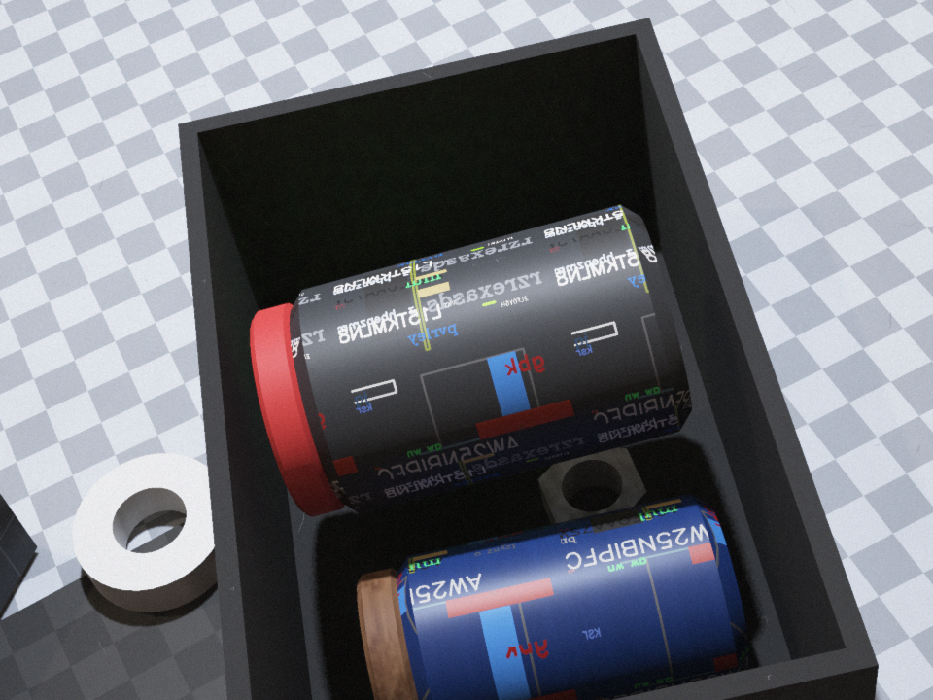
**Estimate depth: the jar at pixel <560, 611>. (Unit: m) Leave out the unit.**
0.585

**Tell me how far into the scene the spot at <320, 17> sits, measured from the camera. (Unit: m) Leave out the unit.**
0.903

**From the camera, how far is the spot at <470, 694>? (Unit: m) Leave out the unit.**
0.585

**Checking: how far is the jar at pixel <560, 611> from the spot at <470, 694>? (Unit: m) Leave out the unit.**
0.043

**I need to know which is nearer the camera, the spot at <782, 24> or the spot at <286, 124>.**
spot at <286, 124>

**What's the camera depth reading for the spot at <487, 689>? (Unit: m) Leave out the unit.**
0.585

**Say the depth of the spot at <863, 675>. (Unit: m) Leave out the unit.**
0.510

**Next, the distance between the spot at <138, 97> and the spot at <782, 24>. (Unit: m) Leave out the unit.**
0.339

